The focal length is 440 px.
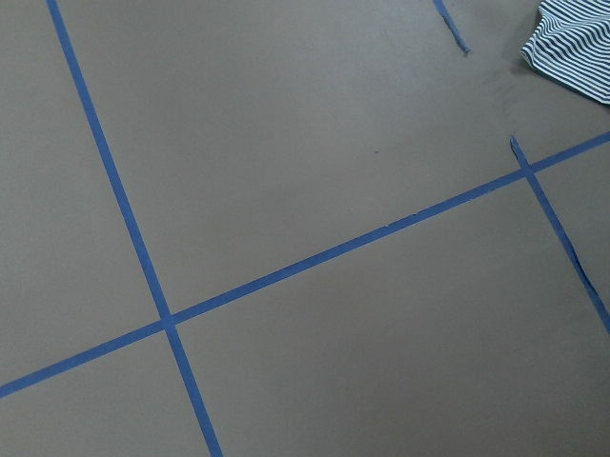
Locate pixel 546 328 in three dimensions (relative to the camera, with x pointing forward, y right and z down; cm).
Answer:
(44.4, 24.2, 9.8)

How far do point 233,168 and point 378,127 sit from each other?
160 millimetres

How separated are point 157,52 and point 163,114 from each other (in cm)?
7.2

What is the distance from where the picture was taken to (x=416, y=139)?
47.4 cm

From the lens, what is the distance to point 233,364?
419 millimetres

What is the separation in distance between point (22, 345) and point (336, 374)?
295mm

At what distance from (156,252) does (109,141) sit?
0.127m

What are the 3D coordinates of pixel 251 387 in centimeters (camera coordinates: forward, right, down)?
(41.6, -5.1, 14.7)

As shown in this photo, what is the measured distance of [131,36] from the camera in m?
0.476

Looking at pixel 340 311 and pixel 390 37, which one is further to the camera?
pixel 390 37

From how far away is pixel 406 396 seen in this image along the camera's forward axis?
1.388 feet

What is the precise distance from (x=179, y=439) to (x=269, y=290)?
0.513 ft

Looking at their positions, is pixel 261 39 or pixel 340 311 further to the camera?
pixel 261 39

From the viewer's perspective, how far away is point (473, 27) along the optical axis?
505mm

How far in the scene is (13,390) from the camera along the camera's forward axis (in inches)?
15.82

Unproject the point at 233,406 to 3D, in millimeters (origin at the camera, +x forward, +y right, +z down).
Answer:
(412, -66, 163)

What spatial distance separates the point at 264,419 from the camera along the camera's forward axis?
1.349ft

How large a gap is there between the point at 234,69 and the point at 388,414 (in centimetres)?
38.4

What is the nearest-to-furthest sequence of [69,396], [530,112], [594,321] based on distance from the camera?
1. [69,396]
2. [594,321]
3. [530,112]

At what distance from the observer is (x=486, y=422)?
0.423m

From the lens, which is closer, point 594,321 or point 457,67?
point 594,321

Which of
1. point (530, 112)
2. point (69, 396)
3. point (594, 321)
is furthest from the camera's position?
point (530, 112)

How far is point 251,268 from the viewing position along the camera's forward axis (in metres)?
0.437
